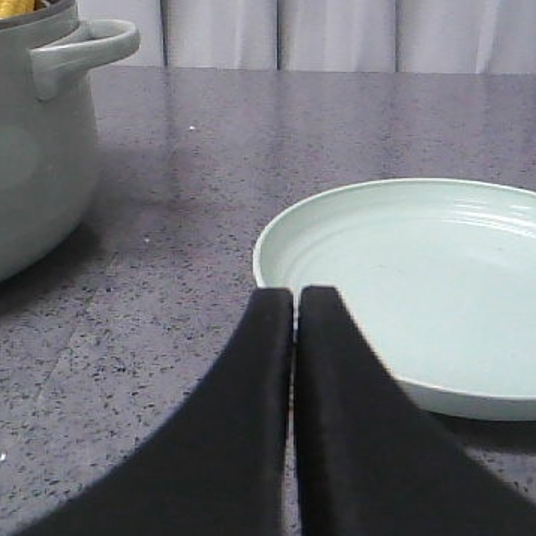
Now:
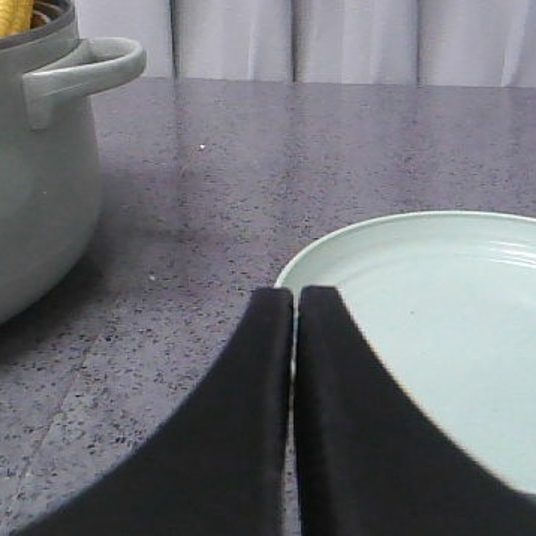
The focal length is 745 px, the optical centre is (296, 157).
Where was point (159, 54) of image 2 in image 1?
[150, 44]
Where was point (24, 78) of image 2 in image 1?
[31, 53]
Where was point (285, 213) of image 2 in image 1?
[268, 185]
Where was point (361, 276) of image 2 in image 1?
[336, 236]
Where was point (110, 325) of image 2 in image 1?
[109, 279]
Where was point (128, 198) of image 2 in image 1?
[122, 173]
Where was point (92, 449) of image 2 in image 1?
[96, 377]
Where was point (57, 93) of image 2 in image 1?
[61, 67]
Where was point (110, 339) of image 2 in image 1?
[109, 290]
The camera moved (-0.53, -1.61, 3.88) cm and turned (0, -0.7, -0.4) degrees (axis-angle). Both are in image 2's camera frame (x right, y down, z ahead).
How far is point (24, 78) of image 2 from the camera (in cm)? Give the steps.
In image 1: (31, 53)
Lens distortion: small
Corrected for the turn = (31, 53) rotated by (0, 0.7, 0.4) degrees = (42, 52)
Shift in y = 52 - 78 = -26 px
Pixels from centre = 52 - 157 = -105 px
Depth = (focal length * move down - pixels from centre * move ahead) / shift = (745 * (-1.61) - (-105) * 3.88) / (-26) = (-1199.45 - (-407.4)) / (-26) = -792.05 / (-26) = 30.5 cm
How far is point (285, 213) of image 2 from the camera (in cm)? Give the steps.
In image 1: (268, 185)
Lens distortion: small
Corrected for the turn = (268, 185) rotated by (0, 0.7, 0.4) degrees = (277, 185)
Shift in y = 185 - 213 = -28 px
Pixels from centre = 185 - 157 = 28 px
Depth = (focal length * move down - pixels from centre * move ahead) / shift = (745 * (-1.61) - 28 * 3.88) / (-28) = (-1199.45 - 108.64) / (-28) = -1308.09 / (-28) = 46.7 cm
